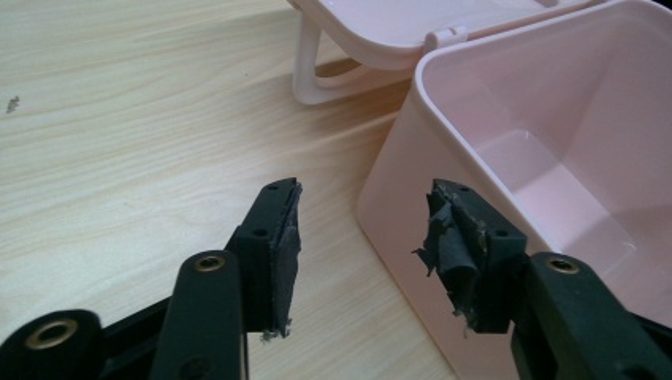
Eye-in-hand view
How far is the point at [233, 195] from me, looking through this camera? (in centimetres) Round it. About 24 cm.
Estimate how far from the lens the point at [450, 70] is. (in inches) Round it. About 7 in.
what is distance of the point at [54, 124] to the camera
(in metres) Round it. About 0.24 m.
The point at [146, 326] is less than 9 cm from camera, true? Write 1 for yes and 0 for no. 1
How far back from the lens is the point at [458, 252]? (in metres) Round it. About 0.08 m.
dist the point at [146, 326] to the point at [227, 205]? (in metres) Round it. About 0.17 m.
